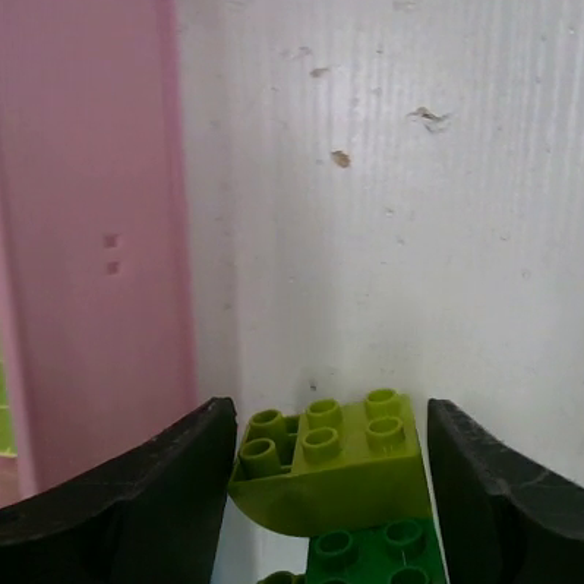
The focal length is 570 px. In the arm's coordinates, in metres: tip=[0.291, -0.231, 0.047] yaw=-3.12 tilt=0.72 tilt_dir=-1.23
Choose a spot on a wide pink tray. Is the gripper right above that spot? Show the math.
Wide pink tray: at (98, 210)
Going straight down, the gripper lands at: (327, 411)
Offset right in the image: about -0.059 m
Offset up in the image: about 0.052 m
Image right, in the arm's axes = (cos(yaw), sin(yaw)) = (cos(-3.12), sin(-3.12)) = (-1.000, -0.022)
Image up, in the arm's axes = (-sin(yaw), cos(yaw)) = (0.022, -1.000)
Move = offset right * image right + offset up * image up = -0.059 * (-1.000, -0.022) + 0.052 * (0.022, -1.000) = (0.060, -0.051) m
Goal = tip + move = (0.291, -0.231) + (0.060, -0.051) = (0.351, -0.282) m
Distance to move = sqrt(0.060^2 + (-0.051)^2) = 0.079 m
Lined up (within 0.02 m)? 0.079 >= 0.02, so no
